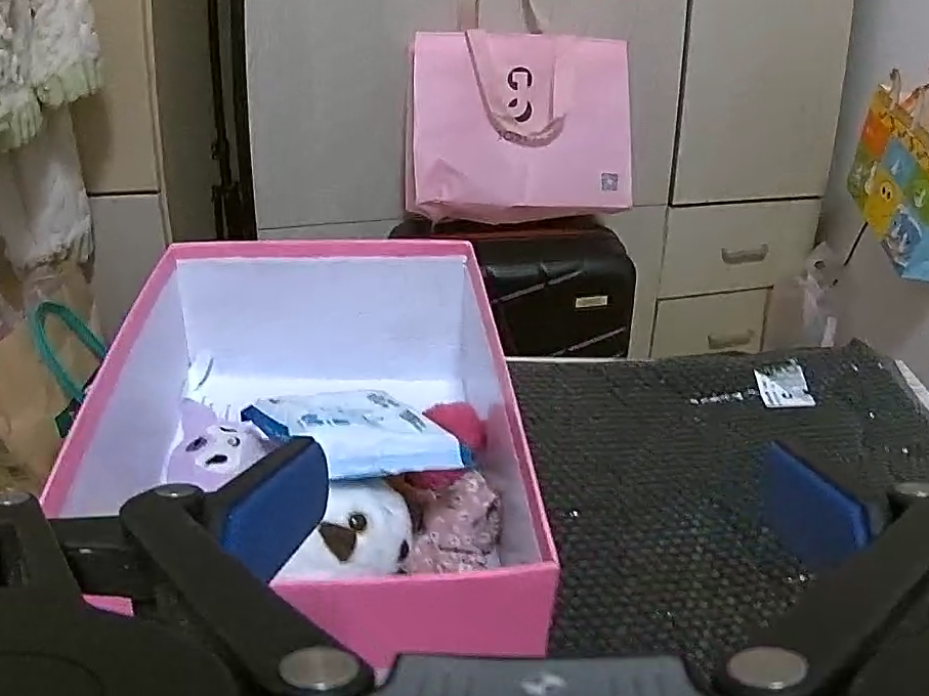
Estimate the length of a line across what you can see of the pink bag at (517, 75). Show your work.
Actual span: about 30.7 cm
Edges: (413, 75), (627, 75)
Span in the image = 627 - 413 = 214 px
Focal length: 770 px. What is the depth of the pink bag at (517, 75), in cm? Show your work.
Depth = focal length * actual span / span in the image = 770 * 30.7 / 214 = 110.5 cm
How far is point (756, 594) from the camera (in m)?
0.376
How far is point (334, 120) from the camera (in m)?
1.092
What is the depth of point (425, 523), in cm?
36.4
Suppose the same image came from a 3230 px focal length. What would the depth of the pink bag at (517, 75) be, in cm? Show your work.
Depth = focal length * actual span / span in the image = 3230 * 30.7 / 214 = 463.4 cm
